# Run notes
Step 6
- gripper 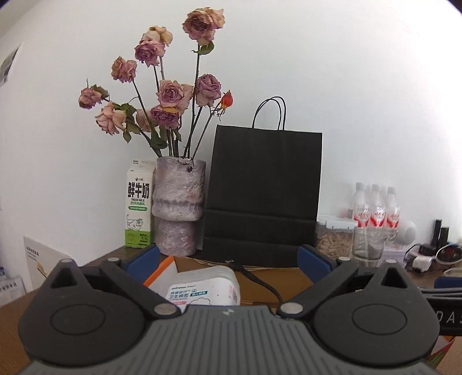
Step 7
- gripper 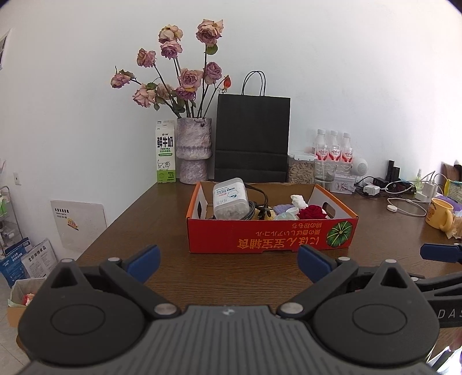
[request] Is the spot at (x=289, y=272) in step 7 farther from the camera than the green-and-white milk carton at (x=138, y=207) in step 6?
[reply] Nope.
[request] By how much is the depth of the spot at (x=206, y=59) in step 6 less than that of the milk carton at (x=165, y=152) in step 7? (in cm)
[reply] 16.9cm.
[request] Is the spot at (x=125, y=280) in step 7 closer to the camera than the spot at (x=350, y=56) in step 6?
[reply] Yep.
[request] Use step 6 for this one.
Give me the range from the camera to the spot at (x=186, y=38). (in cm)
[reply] About 58.6cm.
